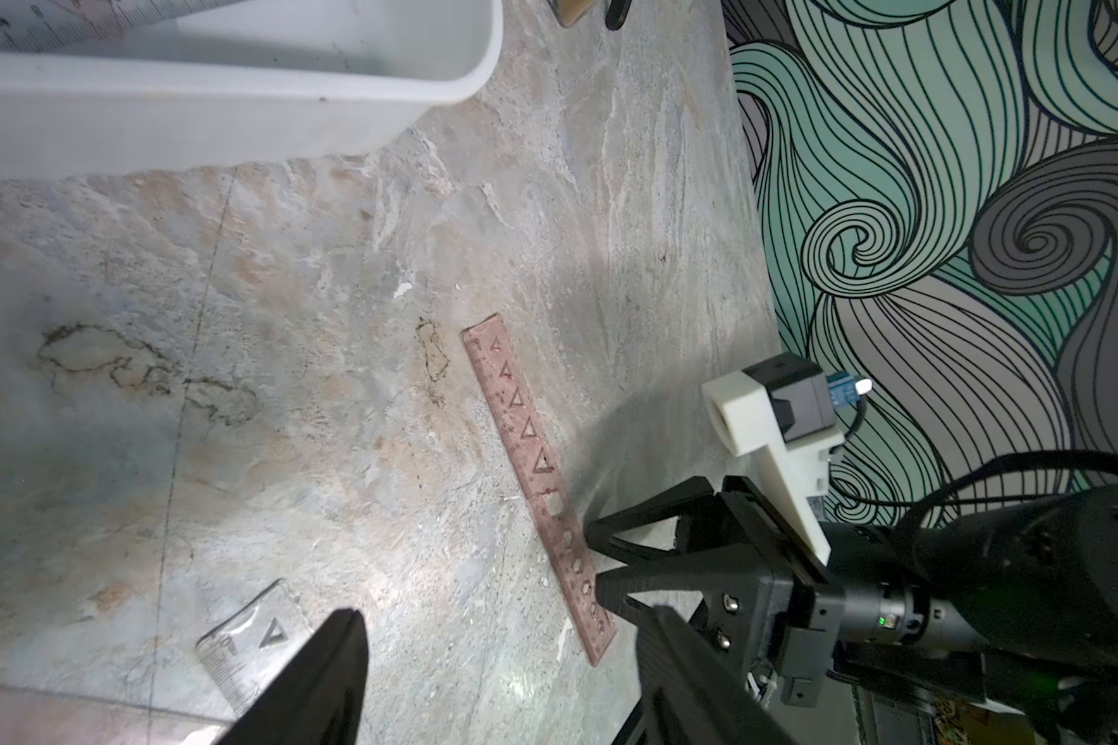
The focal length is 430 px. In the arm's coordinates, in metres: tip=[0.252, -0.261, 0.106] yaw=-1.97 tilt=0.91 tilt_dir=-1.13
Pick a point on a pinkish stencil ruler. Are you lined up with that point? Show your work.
Pinkish stencil ruler: at (521, 433)
Spot straight below the gripper: (340, 555)
Error right in the image ≈ 0.098 m
Error up in the image ≈ 0.048 m
Image right, in the arm's axes = (cos(yaw), sin(yaw)) = (cos(-1.97), sin(-1.97)) = (-0.389, -0.921)
Image up, in the arm's axes = (-sin(yaw), cos(yaw)) = (0.921, -0.389)
Move = error right × image right + error up × image up = 0.098 × (-0.389, -0.921) + 0.048 × (0.921, -0.389) = (0.006, -0.109) m
New position = tip + move = (0.252, -0.261) + (0.006, -0.109) = (0.258, -0.370) m
Distance to move = √(0.006² + (-0.109)²) = 0.109 m
Lined up (within 0.02 m)? 0.109 ≥ 0.02, so no
